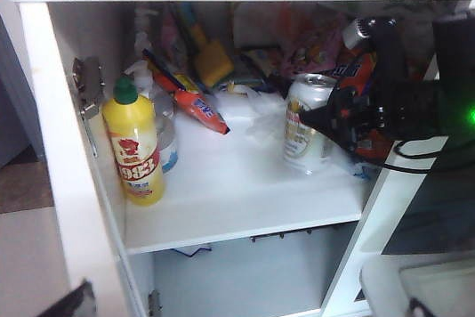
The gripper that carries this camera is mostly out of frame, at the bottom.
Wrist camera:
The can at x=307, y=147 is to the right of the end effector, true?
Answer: Yes.
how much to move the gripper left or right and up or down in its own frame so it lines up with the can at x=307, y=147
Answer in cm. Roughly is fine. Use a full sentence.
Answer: The gripper should go 4 cm to the right and 17 cm down.
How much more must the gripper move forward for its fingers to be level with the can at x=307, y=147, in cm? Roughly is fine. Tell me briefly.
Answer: The can at x=307, y=147 is 38 cm ahead.
